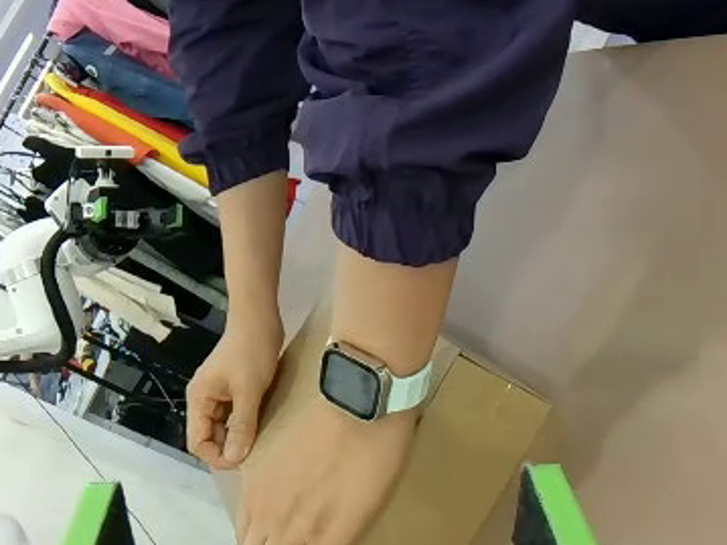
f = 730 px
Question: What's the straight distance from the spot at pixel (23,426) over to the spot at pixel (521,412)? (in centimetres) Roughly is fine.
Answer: 185 cm

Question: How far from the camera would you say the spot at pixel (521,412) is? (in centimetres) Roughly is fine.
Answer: 45 cm

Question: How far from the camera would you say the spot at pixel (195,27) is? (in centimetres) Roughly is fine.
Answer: 61 cm

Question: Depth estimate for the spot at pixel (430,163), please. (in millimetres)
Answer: 325 mm

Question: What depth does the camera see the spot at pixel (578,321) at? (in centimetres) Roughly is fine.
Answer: 48 cm

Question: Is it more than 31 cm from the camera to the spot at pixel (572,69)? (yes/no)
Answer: yes

